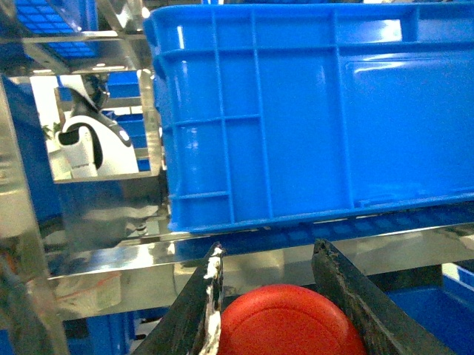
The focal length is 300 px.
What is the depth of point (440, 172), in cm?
24.6
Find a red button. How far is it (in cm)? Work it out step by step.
Location: (285, 322)
Edges: (221, 319), (348, 319)
Size in the image = 348 - 221 = 127 px
Real size ≈ 3.0 cm
Distance from the camera = focal length × real size / size in the image = 300 × 3.0 / 127 = 7.1 cm
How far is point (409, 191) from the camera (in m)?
0.24
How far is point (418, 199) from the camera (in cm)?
24.4
